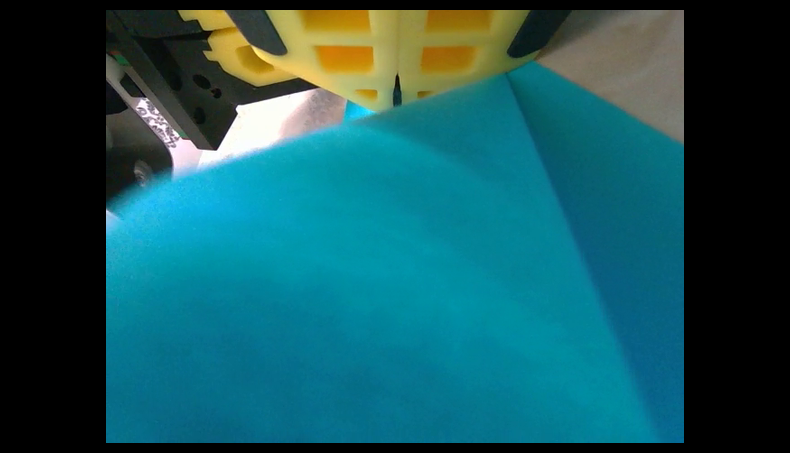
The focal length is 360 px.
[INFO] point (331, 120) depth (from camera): 6 in.
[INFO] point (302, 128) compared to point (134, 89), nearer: Point (134, 89).
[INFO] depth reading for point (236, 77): 5 in.
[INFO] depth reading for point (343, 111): 5 in.
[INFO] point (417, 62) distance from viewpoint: 3 in.
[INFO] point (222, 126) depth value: 6 in.
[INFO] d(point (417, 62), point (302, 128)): 4 in.
